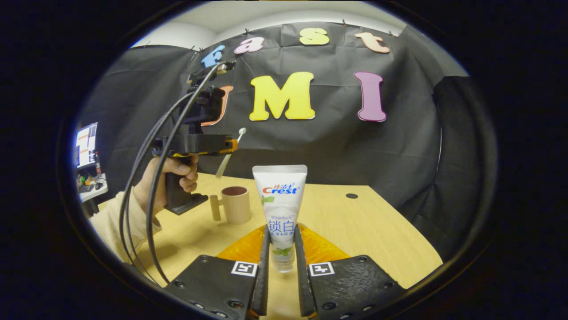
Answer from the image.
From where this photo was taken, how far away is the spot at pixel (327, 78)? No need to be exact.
60 cm
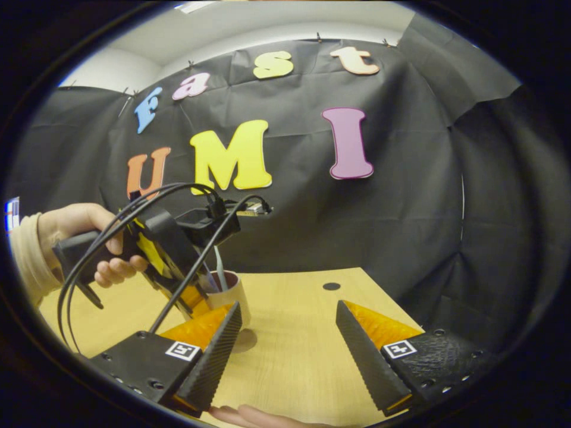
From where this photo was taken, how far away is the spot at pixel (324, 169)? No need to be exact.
64 cm
